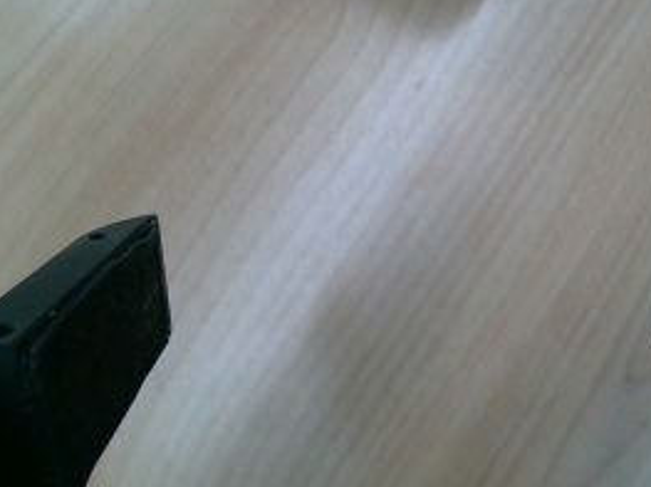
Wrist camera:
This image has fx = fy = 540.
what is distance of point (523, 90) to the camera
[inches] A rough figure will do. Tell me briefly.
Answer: Around 6 inches.
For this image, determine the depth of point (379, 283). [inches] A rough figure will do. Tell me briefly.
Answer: It's 6 inches away.
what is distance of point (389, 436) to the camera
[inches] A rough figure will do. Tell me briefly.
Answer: It's about 6 inches away.
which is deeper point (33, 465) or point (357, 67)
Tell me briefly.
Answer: It would be point (357, 67).
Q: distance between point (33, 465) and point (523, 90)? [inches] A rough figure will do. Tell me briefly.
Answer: Straight line: 6 inches.
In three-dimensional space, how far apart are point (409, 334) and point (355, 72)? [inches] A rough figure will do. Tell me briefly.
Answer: Somewhere around 3 inches.
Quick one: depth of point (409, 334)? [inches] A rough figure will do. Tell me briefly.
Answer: Roughly 6 inches from the viewpoint.
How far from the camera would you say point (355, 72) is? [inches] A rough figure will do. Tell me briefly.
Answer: That's 7 inches.
